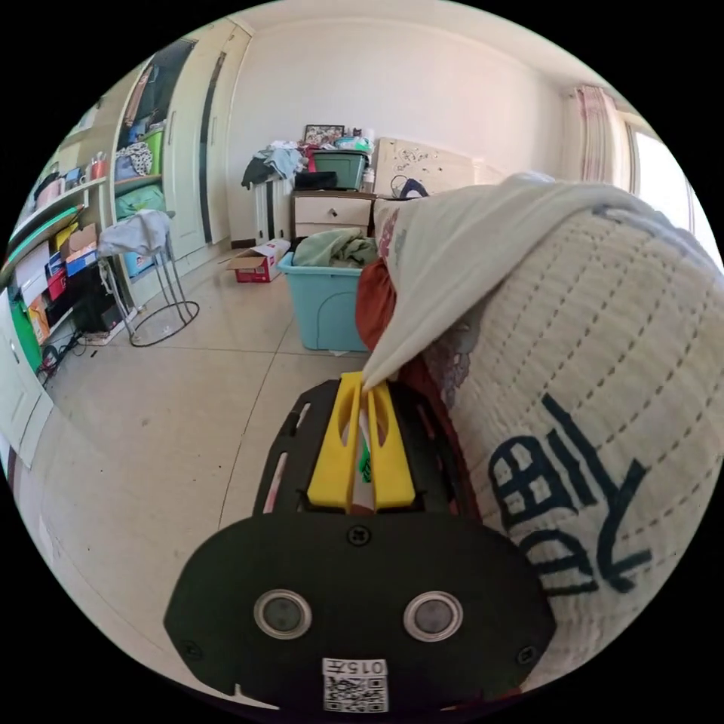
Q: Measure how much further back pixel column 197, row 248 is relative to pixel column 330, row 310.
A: Behind pixel column 330, row 310, at a greater camera distance, sits pixel column 197, row 248, by 76.4 cm.
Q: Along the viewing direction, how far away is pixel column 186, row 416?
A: The estimated depth of pixel column 186, row 416 from the camera is 47.7 cm.
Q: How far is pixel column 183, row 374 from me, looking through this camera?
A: The camera sees pixel column 183, row 374 at a depth of 58.6 cm.
